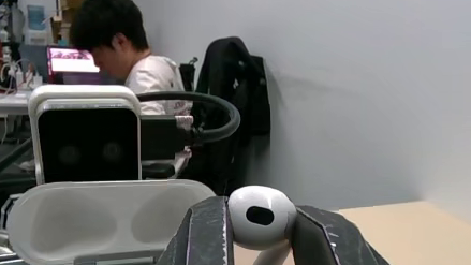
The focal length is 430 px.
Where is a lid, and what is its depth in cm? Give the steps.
Pixel: (77, 226)
Edge pixels: (109, 182), (111, 264)
Size in the image = sqrt((111 - 109)^2 + (264 - 182)^2) = 82 px
Actual size ≈ 2.8 cm
Distance = focal length * actual size / size in the image = 430 * 2.8 / 82 = 14.7 cm
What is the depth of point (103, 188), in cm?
14.7
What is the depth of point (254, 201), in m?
0.098
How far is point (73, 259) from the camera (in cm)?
13.7
